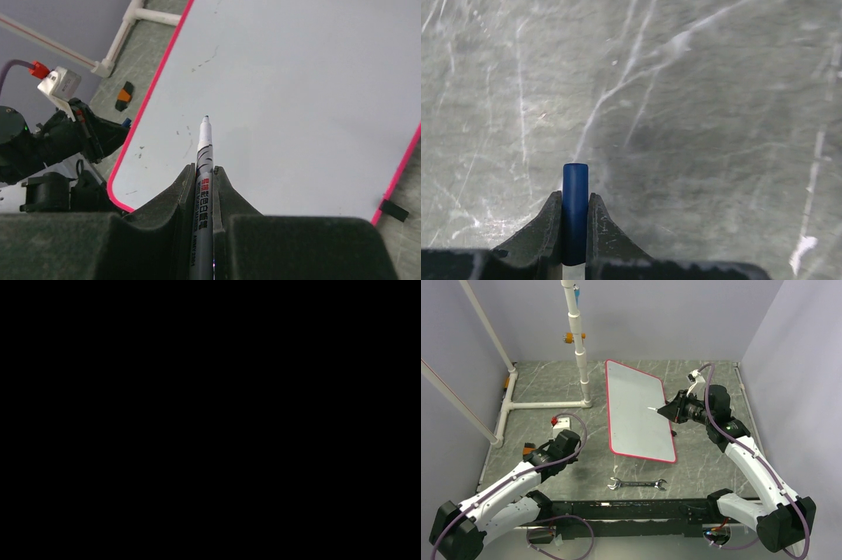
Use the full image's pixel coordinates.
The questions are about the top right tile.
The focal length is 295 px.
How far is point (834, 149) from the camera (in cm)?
21.2
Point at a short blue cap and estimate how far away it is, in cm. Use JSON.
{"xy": [575, 180], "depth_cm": 12.4}
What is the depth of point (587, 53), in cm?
20.4
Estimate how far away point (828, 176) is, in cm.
21.4
